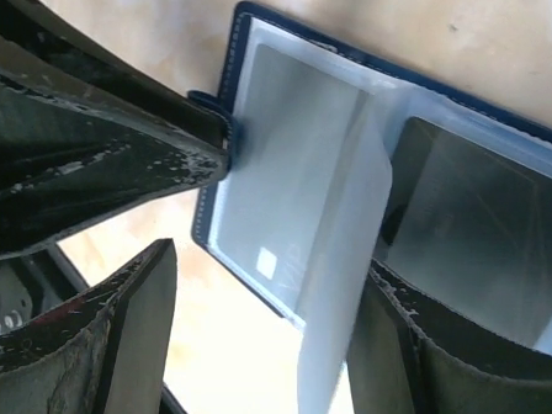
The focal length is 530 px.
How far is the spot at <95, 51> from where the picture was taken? Its depth is about 0.171 metres.
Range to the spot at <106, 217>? 0.177 metres or so.
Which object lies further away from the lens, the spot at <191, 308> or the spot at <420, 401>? The spot at <191, 308> is the more distant one.
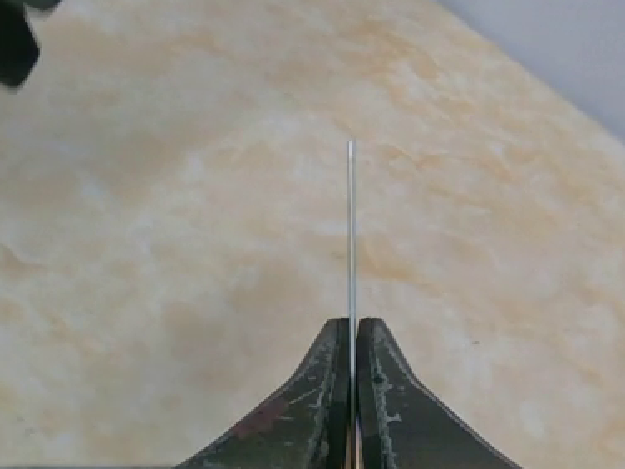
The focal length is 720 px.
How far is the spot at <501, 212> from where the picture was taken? Its depth is about 0.444 metres.
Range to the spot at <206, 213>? 0.392 metres or so.
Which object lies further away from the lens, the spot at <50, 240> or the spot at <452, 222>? The spot at <452, 222> is the more distant one.
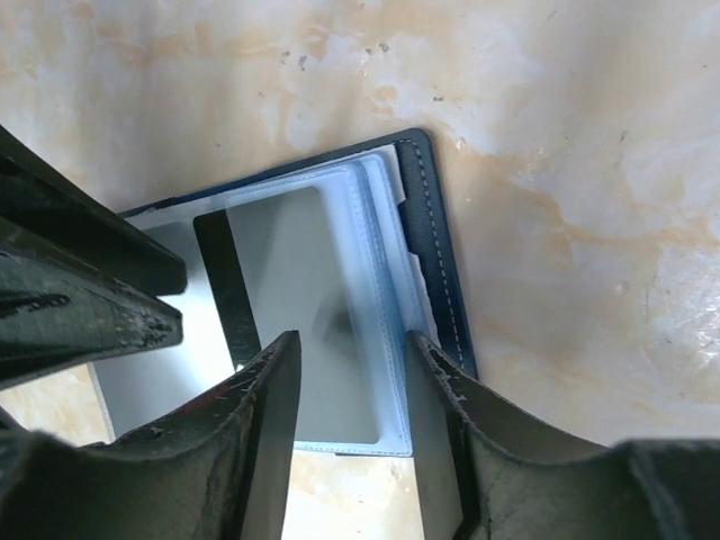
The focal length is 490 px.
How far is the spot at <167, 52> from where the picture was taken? Its depth is about 0.177 metres.
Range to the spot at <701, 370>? 0.121 metres or so.
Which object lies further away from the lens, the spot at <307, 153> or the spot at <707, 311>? The spot at <307, 153> is the more distant one.
